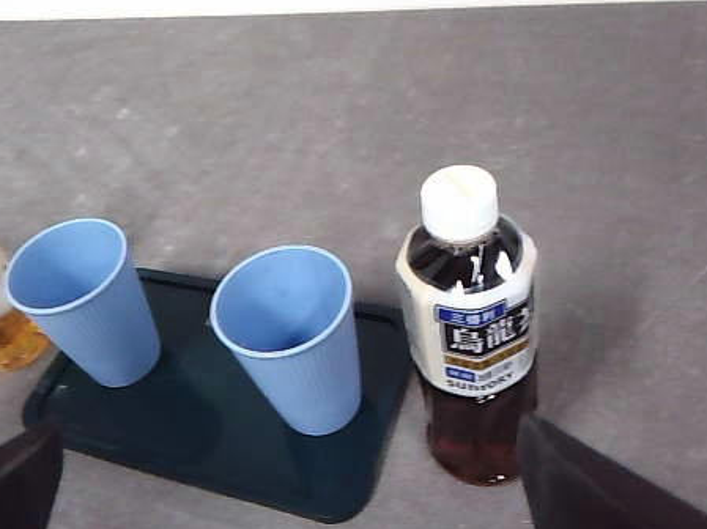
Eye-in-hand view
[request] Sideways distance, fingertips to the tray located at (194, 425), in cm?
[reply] left by 6.5
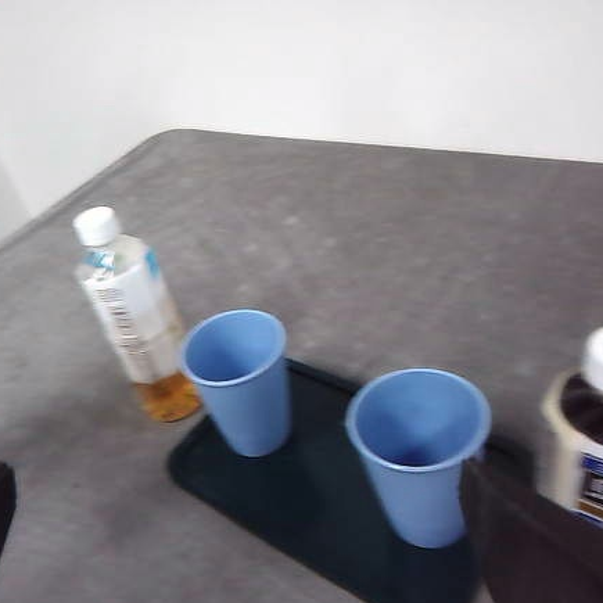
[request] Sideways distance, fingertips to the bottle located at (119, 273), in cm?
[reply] left by 9.1
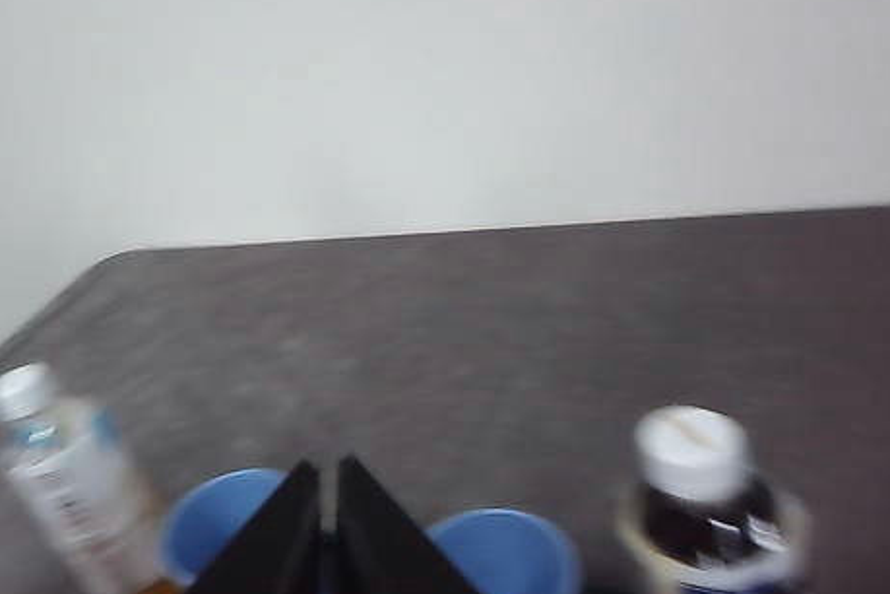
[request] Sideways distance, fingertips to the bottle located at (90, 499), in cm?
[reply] left by 13.7
